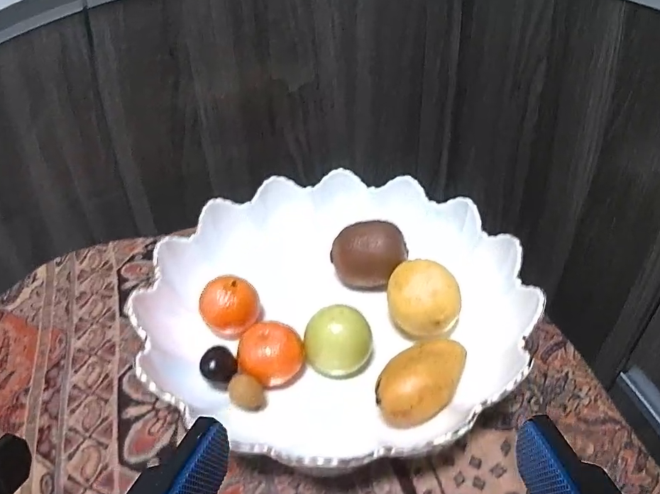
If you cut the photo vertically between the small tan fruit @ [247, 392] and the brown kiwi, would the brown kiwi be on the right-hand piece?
yes
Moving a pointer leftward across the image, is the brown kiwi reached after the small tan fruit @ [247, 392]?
no
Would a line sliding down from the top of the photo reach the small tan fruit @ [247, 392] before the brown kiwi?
no
